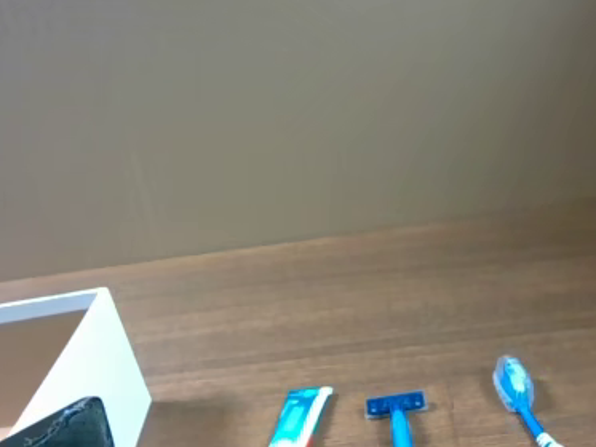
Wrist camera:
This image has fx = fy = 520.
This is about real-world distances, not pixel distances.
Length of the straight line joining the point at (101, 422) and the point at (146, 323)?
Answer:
0.443 meters
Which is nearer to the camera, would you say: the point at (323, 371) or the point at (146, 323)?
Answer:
the point at (323, 371)
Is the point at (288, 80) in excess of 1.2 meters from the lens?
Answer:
nope
